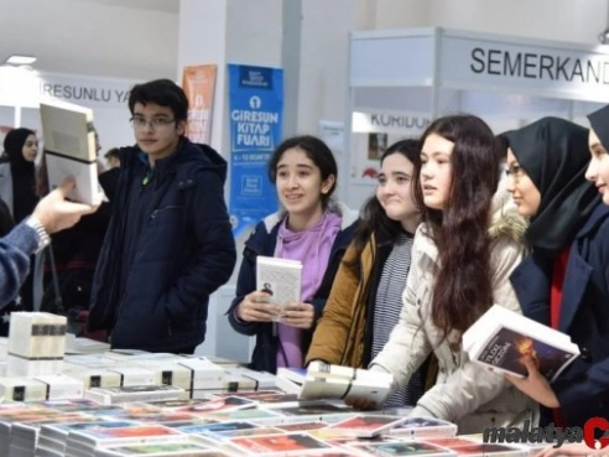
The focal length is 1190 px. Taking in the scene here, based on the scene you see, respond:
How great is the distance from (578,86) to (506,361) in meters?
4.67

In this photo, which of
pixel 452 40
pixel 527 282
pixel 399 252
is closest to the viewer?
pixel 527 282

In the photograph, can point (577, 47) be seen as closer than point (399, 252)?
No

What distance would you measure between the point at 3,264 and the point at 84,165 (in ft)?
2.26

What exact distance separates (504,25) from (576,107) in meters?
3.38

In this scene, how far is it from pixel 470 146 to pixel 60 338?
125 cm

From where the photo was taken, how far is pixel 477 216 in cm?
303

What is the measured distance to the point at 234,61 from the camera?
622 cm

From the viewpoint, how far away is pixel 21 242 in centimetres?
242

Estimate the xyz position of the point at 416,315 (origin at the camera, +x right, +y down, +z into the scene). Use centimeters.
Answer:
(30, 23, 315)

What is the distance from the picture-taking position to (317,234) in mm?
3818

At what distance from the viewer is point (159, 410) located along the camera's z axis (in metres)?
2.94

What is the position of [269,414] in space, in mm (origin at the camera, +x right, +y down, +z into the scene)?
(-85, 450, 2885)

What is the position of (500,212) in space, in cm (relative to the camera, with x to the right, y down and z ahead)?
(50, -4, 304)

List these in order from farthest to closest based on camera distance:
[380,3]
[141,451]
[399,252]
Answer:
[380,3]
[399,252]
[141,451]

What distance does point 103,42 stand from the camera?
14.6 meters

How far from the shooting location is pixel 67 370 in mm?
3325

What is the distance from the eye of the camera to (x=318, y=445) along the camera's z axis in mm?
2519

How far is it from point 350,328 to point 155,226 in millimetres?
844

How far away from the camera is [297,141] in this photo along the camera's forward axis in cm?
391

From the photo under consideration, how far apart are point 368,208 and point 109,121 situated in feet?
30.8

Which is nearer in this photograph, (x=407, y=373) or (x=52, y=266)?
(x=407, y=373)

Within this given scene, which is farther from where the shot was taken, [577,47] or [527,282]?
[577,47]
